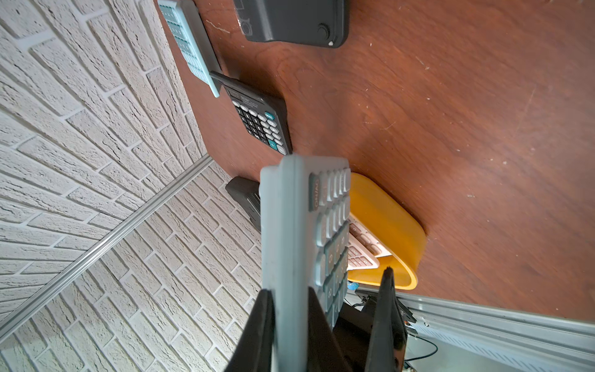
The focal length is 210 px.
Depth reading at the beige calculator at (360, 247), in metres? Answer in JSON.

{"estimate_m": 0.320}

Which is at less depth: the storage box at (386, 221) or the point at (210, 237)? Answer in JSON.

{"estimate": "storage box at (386, 221)"}

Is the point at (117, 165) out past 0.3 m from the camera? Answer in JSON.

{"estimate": true}

